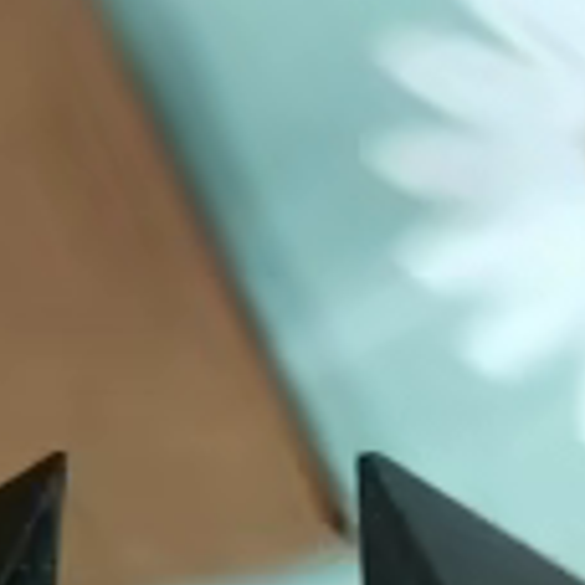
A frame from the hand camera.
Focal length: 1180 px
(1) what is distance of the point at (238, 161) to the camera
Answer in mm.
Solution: 248 millimetres
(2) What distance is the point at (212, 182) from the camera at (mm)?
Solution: 252 millimetres
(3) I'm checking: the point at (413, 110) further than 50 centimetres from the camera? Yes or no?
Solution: no
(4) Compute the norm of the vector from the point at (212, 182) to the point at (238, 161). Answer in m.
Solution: 0.008 metres
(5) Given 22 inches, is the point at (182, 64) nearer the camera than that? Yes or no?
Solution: yes
